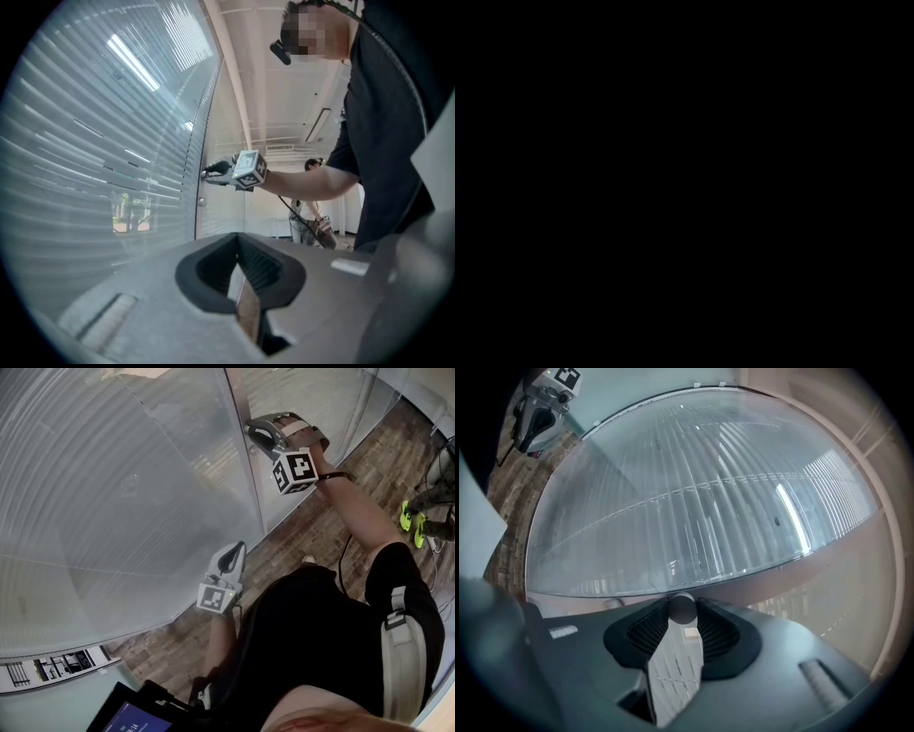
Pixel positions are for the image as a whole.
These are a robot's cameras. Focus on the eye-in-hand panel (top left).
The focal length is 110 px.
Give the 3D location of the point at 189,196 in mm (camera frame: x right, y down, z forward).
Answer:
(-121, 52, 313)

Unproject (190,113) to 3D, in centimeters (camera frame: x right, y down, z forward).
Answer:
(-13.6, -23.3, 32.5)

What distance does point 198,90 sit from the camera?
36.7 centimetres

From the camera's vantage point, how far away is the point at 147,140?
7.39 inches

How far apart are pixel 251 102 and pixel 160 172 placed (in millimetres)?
2939

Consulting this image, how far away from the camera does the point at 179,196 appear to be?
0.277 m

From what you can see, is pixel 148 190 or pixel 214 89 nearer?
pixel 148 190

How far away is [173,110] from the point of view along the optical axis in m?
0.252

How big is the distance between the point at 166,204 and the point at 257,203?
2996 mm

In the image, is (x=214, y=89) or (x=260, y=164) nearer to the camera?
(x=260, y=164)

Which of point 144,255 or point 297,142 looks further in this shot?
point 297,142

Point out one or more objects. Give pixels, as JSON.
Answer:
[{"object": "blinds", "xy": [93, 164]}]

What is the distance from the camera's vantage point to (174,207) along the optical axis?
25.5 cm

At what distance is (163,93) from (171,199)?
11.02 inches

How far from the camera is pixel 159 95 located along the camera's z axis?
196 mm

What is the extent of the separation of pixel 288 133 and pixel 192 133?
366.0 centimetres

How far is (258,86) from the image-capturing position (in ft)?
6.200

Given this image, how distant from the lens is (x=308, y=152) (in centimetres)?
313.7
